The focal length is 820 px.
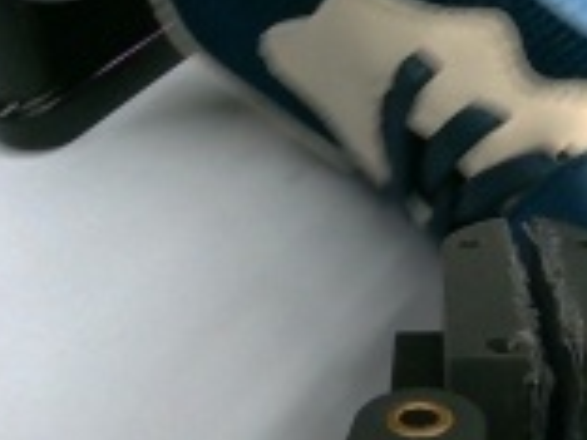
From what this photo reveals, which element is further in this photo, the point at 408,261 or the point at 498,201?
the point at 408,261

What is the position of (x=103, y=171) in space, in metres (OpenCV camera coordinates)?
(-0.046, -0.012, 0.218)

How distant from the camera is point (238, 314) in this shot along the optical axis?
0.620ft

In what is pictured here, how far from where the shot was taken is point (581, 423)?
7.4 cm

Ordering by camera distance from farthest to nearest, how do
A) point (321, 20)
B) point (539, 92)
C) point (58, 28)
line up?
point (58, 28)
point (321, 20)
point (539, 92)

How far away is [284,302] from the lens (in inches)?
7.49

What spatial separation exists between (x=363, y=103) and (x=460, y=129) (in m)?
0.026

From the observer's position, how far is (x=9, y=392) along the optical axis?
18.0cm

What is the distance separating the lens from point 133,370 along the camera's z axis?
7.14 inches

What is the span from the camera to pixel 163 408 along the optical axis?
0.576 feet

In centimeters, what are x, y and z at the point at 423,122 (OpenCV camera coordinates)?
(2.5, -1.9, 15.5)

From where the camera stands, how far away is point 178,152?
8.71 inches

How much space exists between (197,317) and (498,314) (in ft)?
0.374

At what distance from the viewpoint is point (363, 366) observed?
0.586 ft

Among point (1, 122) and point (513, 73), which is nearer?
point (513, 73)

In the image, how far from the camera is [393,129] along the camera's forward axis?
162mm

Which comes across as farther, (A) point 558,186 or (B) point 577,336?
(A) point 558,186

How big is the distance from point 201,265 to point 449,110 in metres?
0.076

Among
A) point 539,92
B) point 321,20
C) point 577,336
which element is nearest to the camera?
point 577,336

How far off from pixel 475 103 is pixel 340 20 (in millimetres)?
33

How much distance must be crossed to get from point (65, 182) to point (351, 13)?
0.093 metres

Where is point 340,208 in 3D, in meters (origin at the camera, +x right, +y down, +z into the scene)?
(0.013, -0.003, 0.207)

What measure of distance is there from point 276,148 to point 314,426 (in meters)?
0.080
